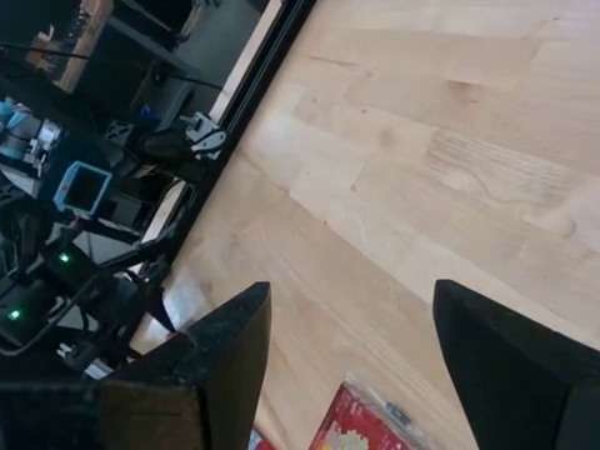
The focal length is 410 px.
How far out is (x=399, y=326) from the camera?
339mm

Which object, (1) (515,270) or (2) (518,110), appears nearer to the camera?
(1) (515,270)

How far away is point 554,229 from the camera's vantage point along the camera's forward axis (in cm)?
27.2

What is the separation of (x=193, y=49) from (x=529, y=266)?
4251mm

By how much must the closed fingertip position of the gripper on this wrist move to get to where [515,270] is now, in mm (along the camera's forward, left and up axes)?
(174, -141, -13)

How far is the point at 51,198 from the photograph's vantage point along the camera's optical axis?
8.207 feet

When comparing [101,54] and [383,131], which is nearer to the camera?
[383,131]

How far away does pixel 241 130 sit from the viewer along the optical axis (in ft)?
2.260

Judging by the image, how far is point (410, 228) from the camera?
1.195ft

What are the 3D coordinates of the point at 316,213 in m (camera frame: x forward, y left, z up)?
(0.473, -0.020, 0.014)

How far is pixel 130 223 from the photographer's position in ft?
9.289

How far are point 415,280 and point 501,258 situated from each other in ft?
0.243

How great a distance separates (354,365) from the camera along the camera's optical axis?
0.360m

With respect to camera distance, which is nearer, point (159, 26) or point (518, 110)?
point (518, 110)

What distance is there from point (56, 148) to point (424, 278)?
2592 mm

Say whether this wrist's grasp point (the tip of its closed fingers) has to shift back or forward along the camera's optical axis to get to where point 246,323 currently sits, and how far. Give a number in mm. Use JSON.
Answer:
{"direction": "back", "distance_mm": 30}

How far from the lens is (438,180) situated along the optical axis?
0.359 m

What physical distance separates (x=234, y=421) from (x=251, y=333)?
0.017 meters

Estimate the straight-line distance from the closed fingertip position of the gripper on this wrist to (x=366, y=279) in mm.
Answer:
281

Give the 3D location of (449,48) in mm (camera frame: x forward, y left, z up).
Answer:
(402, -150, 178)

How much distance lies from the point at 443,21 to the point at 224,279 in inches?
16.53

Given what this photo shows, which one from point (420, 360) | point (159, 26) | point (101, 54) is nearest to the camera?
point (420, 360)

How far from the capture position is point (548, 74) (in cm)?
31.3

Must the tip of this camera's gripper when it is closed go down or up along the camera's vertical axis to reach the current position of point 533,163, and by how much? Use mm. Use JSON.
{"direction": "up", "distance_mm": 66}

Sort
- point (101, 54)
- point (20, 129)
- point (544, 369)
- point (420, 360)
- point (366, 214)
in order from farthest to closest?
point (101, 54) > point (20, 129) > point (366, 214) > point (420, 360) > point (544, 369)

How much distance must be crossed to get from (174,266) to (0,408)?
71.6 centimetres

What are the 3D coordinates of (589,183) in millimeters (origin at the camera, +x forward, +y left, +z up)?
(265, -195, 28)
